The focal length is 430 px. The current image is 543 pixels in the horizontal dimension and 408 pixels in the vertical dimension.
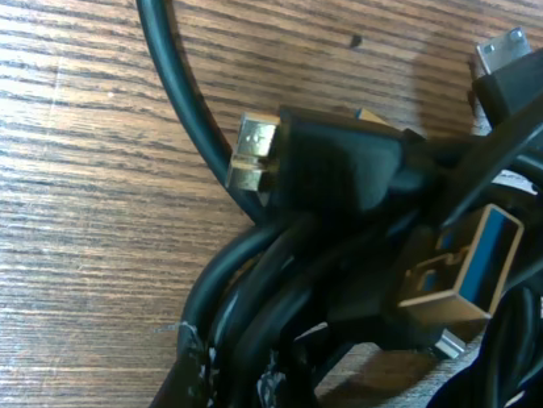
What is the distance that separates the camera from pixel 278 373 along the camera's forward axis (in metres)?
0.08

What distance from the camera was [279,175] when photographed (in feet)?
0.22

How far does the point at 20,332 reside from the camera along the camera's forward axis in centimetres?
9.2

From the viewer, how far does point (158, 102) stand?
90 mm

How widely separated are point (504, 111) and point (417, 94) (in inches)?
0.76

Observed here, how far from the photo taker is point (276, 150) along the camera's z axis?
0.07 metres

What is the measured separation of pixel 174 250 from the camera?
0.323 feet

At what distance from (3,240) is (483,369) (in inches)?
4.72

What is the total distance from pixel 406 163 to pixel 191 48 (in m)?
0.05

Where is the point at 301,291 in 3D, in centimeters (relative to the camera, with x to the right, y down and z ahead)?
(0.6, 1.7, 8.5)

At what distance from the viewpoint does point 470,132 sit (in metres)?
0.11

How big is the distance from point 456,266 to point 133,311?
2.82 inches

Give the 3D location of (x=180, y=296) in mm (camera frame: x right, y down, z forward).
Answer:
(-22, 23, 102)

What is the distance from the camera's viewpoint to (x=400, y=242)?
78 mm

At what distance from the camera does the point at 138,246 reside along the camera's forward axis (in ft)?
0.32

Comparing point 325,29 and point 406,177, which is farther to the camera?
point 325,29

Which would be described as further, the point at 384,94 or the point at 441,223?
the point at 384,94

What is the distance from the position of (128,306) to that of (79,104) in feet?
0.15

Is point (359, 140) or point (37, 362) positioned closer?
point (359, 140)

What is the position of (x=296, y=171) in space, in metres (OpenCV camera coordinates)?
(0.004, -0.005, 0.067)
